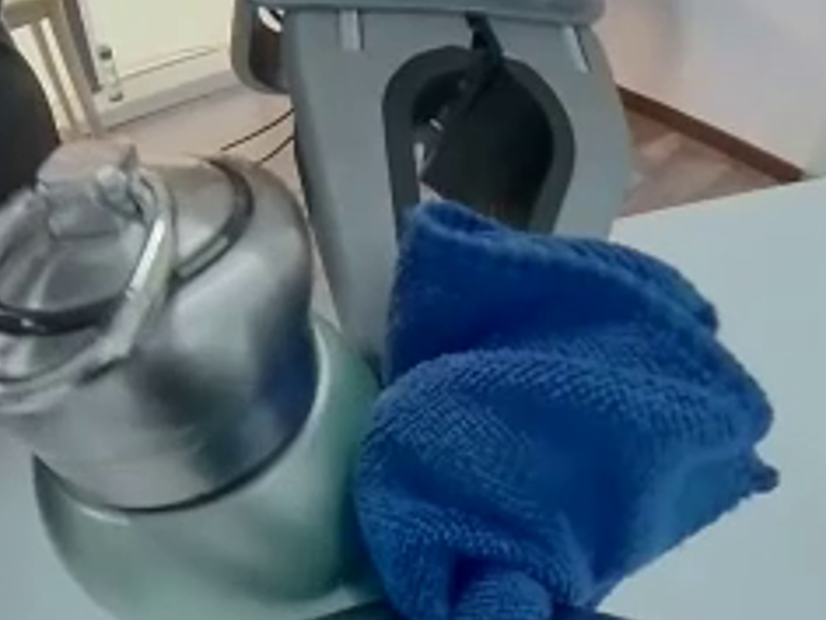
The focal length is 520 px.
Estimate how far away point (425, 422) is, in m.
0.10
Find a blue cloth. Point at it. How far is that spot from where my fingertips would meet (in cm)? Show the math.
Where the fingertips would meet: at (442, 590), depth ~ 10.7 cm
Blue cloth: at (565, 415), depth ~ 9.5 cm
Forward = object depth - fingertip depth = 9.5 - 10.7 = -1.2 cm
Right of the fingertips ~ 2.3 cm
Down from the fingertips ~ -4.0 cm
Straight-line distance = sqrt(forward**2 + right**2 + down**2) = sqrt((-1.2)**2 + 2.3**2 + (-4.0)**2) = 4.8 cm
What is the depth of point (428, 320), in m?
0.10
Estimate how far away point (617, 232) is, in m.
0.32
